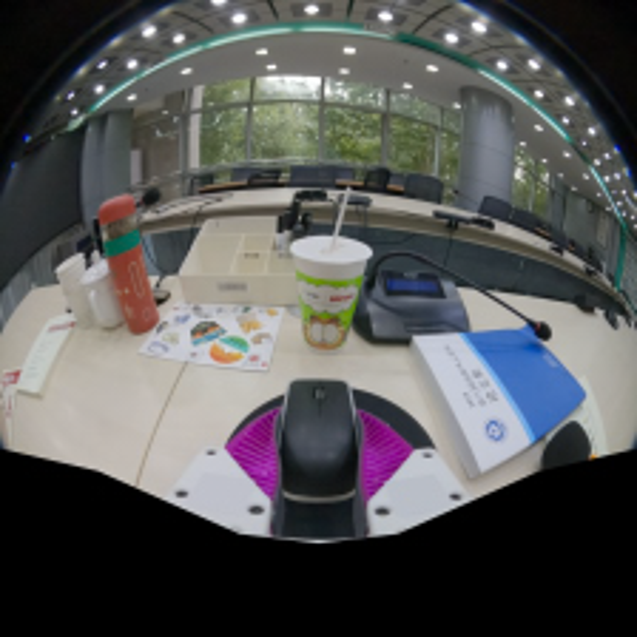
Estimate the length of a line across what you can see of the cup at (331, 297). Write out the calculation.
Physical span ~ 14.1 cm
Endpoints: (331, 237), (331, 351)
Apparent span = 351 - 237 = 114 px
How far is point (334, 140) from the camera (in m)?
4.105
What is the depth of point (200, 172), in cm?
415.7
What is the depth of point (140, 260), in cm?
30.0
